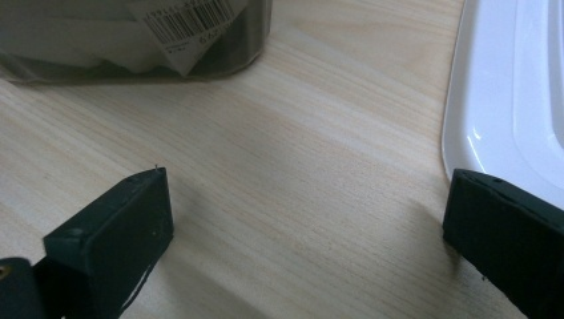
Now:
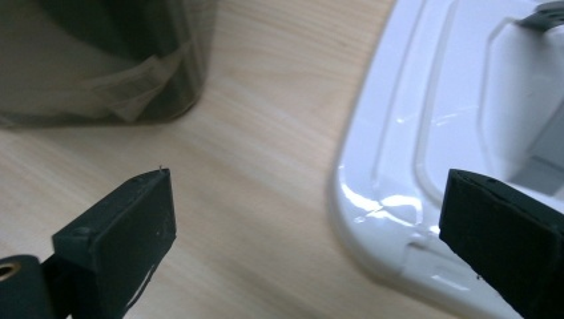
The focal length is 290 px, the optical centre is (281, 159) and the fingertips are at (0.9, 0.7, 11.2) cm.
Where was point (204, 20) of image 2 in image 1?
out of view
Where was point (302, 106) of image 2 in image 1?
[391, 61]
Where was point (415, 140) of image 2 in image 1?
[550, 97]
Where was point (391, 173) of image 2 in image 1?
[532, 138]
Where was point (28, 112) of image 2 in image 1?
[57, 59]
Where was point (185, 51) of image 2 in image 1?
out of view
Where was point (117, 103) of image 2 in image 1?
[174, 43]
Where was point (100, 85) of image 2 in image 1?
[156, 11]
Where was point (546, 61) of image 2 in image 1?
out of view
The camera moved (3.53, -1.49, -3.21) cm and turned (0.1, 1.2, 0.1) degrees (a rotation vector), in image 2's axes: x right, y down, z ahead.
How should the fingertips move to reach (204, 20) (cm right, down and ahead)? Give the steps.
In image 1: out of view, so can't triangulate
Depth ≈ 18.5 cm
Right of the camera = (x - centre x) * depth / focal length = (204 - 281) * 18.5 / 290 = -4.9 cm
Down from the camera = (y - centre y) * depth / focal length = (20 - 159) * 18.5 / 290 = -8.9 cm
From the fingertips = (right, down, depth) - fingertips = (-4.9, -8.9, 18.5) - (0.9, 0.7, 11.2) = (-5.8, -9.6, 7.3) cm
Between the fingers? no
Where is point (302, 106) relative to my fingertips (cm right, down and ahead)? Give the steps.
In image 1: (391, 61)
Lens distortion: small
Corrected for the turn = (391, 61) rotated by (-0.1, -1.2, -0.1) degrees = (384, 62)
Shift in x = 384 - 302 = 82 px
Pixels from centre = 384 - 281 = 103 px
Depth = (focal length * move right - pixels from centre * move ahead) / shift = (290 * 3.53 - 103 * (-3.21)) / 82 = (1023.7 - (-330.63)) / 82 = 1354.33 / 82 = 16.5 cm
Right of the camera = (x - centre x) * depth / focal length = (302 - 281) * 16.5 / 290 = 1.2 cm
Down from the camera = (y - centre y) * depth / focal length = (106 - 159) * 16.5 / 290 = -3.0 cm
From the fingertips = (right, down, depth) - fingertips = (1.2, -3.0, 16.5) - (0.9, 0.7, 11.2) = (0.3, -3.7, 5.3) cm
Between the fingers? no
